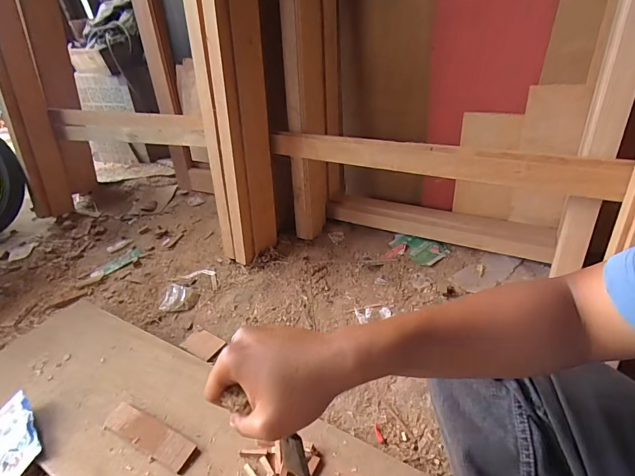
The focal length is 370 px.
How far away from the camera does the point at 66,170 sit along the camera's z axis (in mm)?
1487

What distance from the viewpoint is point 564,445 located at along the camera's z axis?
365 mm

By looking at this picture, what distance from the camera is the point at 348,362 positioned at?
28.3 cm

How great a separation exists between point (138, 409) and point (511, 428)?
2.018ft

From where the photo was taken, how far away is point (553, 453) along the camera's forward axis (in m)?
0.37

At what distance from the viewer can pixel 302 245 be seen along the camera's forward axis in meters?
1.12

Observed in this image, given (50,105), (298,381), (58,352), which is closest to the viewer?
(298,381)

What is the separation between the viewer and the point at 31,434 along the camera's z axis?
0.65 m

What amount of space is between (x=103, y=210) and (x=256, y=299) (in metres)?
0.95

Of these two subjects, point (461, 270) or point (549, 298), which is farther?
point (461, 270)

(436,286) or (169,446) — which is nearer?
(169,446)

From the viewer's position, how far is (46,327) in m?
0.91

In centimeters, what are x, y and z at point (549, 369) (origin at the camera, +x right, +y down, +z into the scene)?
(20.7, 11.7, 32.8)

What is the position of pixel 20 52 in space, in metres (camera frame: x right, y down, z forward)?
(-0.981, -0.614, 1.263)

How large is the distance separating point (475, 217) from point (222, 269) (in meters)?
0.74

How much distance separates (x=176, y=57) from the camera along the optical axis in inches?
58.97

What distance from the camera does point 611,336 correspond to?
309mm

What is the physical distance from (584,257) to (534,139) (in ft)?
1.16

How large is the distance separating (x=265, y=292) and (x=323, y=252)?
21.4cm

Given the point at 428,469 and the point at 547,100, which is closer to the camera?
the point at 428,469

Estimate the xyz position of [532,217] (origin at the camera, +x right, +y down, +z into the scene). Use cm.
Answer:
(58.6, -5.7, 100.0)

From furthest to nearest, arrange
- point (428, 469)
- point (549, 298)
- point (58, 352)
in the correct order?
point (58, 352), point (428, 469), point (549, 298)

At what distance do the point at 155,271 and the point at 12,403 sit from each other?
0.46 m
